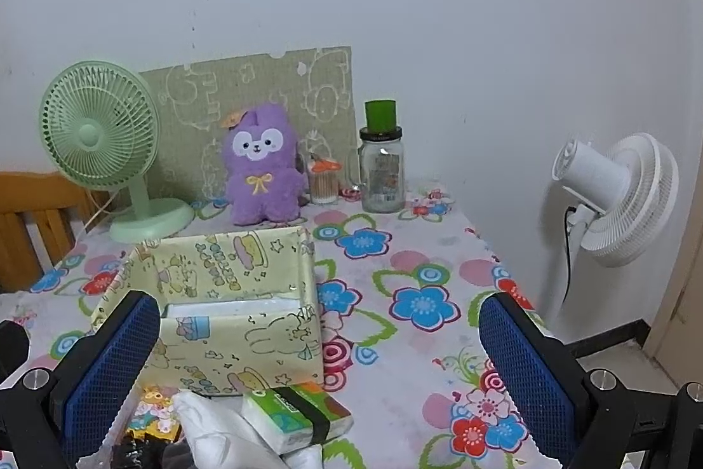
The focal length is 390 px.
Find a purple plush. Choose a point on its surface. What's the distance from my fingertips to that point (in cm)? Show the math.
Where the fingertips would meet: at (321, 292), depth ≈ 12.9 cm
Purple plush: at (266, 183), depth ≈ 65.4 cm
Forward = object depth − fingertip depth = 65.4 − 12.9 = 52.5 cm
Right of the fingertips ≈ -8.8 cm
Down from the fingertips ≈ -3.8 cm
Distance = √(forward² + right² + down²) = √(52.5² + (-8.8)² + (-3.8)²) = 53.4 cm
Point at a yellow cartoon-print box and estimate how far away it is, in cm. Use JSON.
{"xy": [238, 298], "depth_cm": 43.7}
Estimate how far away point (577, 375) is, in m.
0.063
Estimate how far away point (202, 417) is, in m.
0.216
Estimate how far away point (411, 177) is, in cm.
79.6
